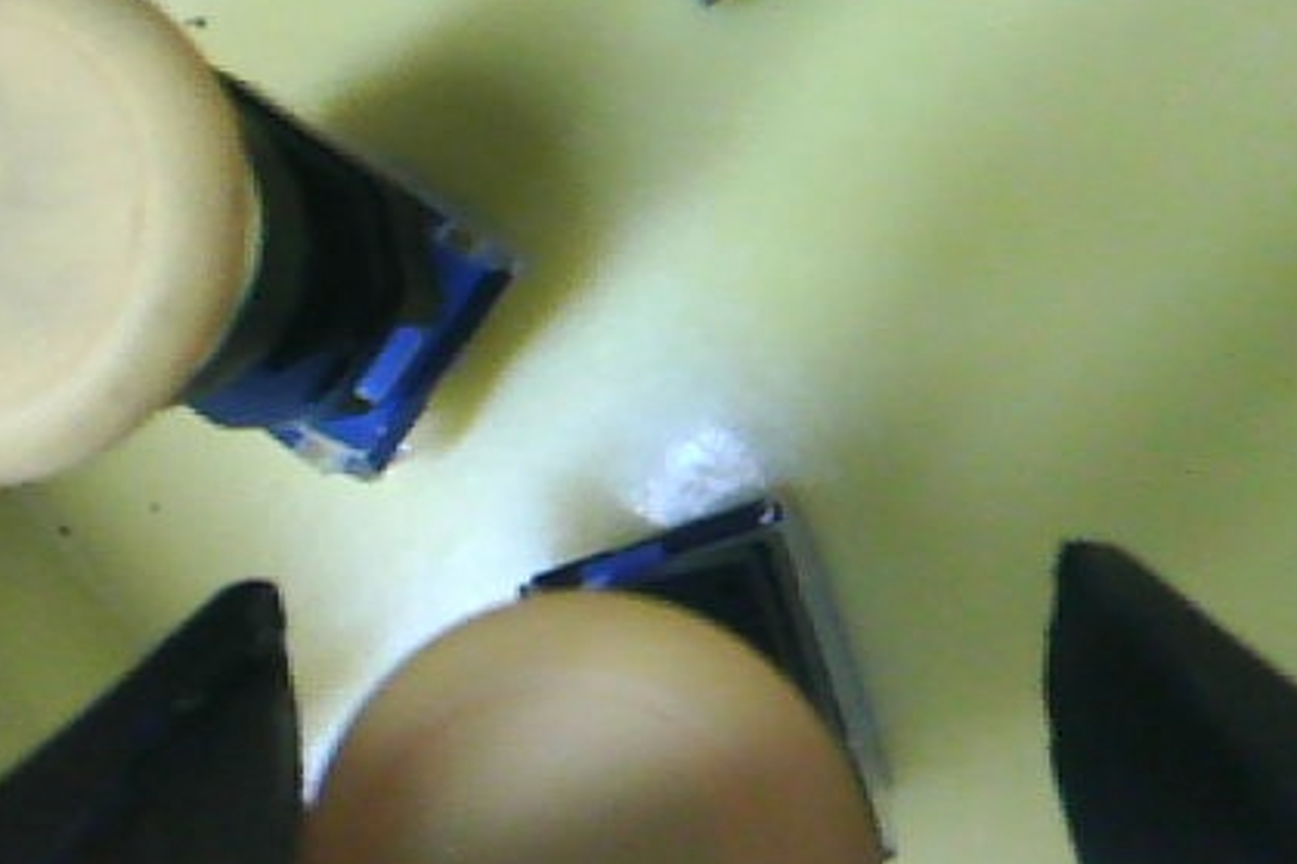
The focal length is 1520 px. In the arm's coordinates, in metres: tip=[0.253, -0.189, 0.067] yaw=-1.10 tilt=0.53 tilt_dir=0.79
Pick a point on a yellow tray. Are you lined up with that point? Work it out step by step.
Yellow tray: pixel (1165, 187)
Going straight down, the gripper lands at: (695, 686)
Offset right in the image ~ 0.044 m
Offset up in the image ~ 0.047 m
Image right, in the arm's axes = (cos(yaw), sin(yaw)) = (cos(-1.10), sin(-1.10)) = (0.454, -0.891)
Image up, in the arm's axes = (-sin(yaw), cos(yaw)) = (0.891, 0.454)
Move = offset right * image right + offset up * image up = 0.044 * (0.454, -0.891) + 0.047 * (0.891, 0.454) = (0.062, -0.018) m
Target = tip + move = (0.253, -0.189) + (0.062, -0.018) = (0.315, -0.207) m
Length of the move = sqrt(0.062**2 + (-0.018)**2) = 0.065 m
Lined up (within 0.02 m)? 0.065 >= 0.02, so no
